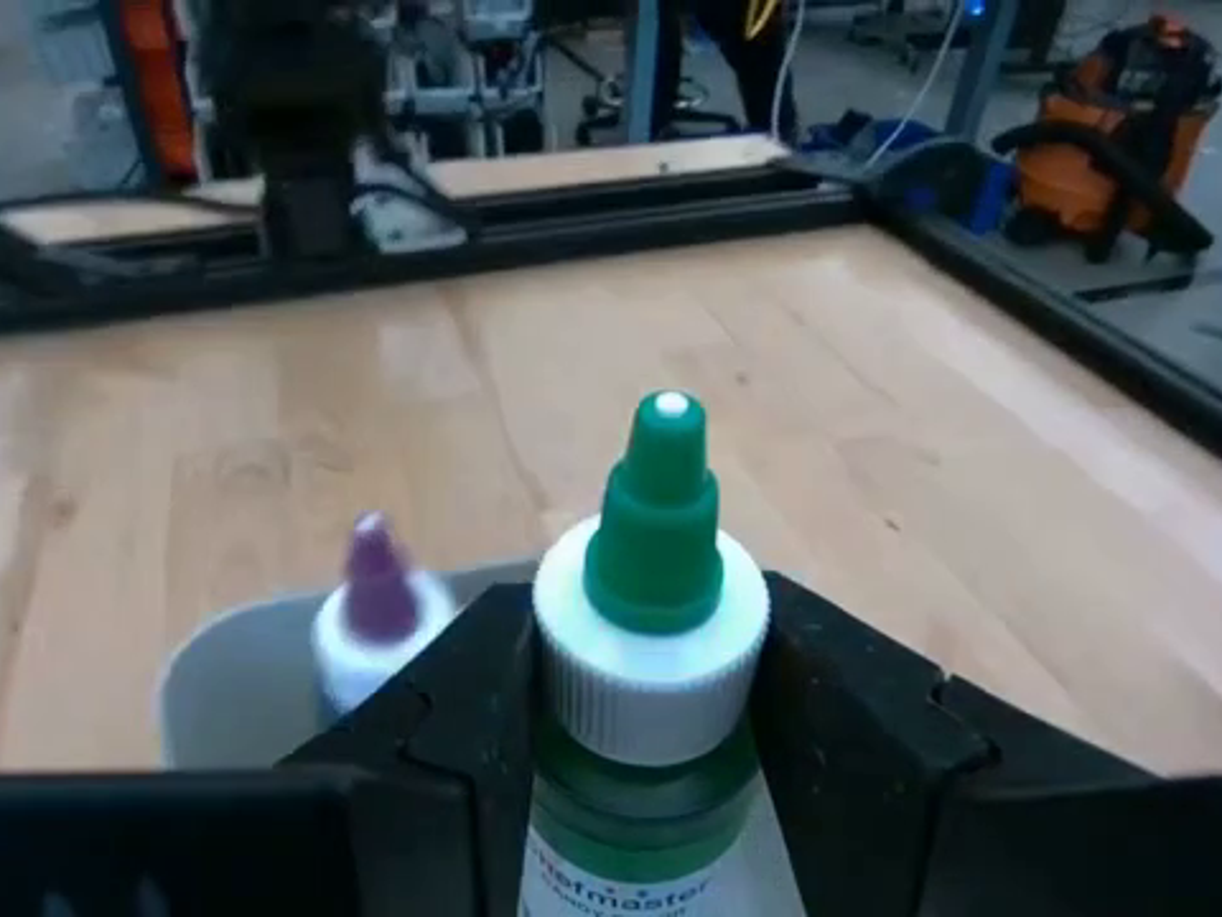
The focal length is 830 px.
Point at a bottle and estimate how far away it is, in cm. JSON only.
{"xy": [650, 587], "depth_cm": 8.6}
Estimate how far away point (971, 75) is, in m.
2.62
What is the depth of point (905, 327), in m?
0.45
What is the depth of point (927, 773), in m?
0.06
